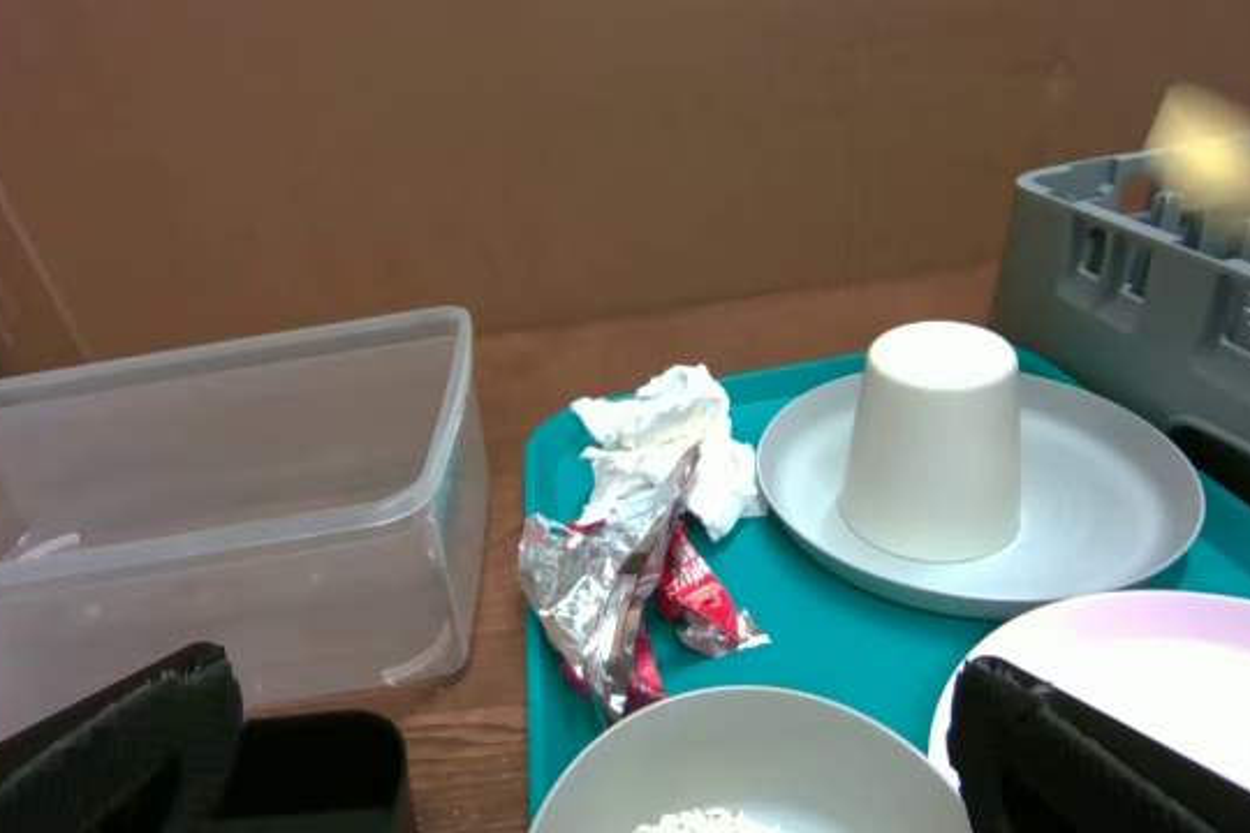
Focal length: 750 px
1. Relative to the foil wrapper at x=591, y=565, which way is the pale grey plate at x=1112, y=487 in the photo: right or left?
right
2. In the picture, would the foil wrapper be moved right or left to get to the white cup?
right
